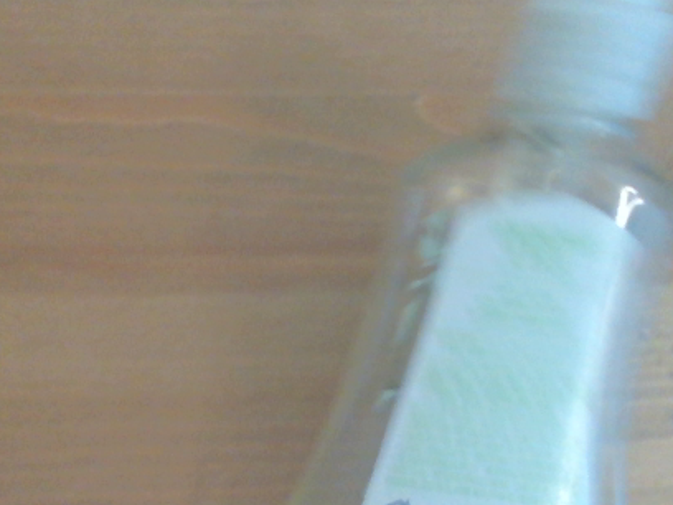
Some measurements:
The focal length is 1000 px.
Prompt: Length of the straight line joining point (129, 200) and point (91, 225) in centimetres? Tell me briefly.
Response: Roughly 1.1cm.

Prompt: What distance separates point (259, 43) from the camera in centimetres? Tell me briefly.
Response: Approximately 24.6cm.

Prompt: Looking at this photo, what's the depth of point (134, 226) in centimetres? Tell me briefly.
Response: Looks like 23.5cm.

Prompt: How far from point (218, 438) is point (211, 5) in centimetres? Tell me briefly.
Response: Just about 10.4cm.

